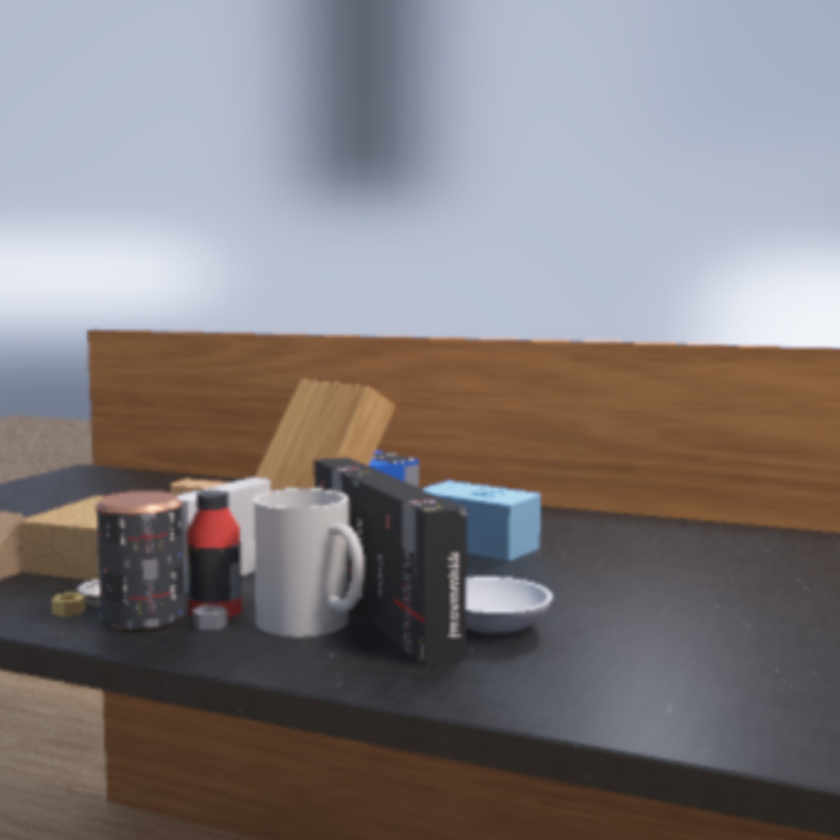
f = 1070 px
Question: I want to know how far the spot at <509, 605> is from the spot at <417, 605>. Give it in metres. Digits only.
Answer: 0.151

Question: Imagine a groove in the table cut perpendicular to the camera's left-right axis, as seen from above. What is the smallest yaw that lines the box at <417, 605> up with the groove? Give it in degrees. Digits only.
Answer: 25

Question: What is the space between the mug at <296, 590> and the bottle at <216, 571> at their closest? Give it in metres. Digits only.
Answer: 0.022

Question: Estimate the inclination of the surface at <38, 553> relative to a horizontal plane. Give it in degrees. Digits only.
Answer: 90

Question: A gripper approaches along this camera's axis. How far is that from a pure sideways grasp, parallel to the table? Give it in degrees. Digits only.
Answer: 8

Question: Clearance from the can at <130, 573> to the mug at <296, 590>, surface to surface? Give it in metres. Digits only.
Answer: 0.065

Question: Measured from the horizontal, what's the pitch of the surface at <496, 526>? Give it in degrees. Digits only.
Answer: 90

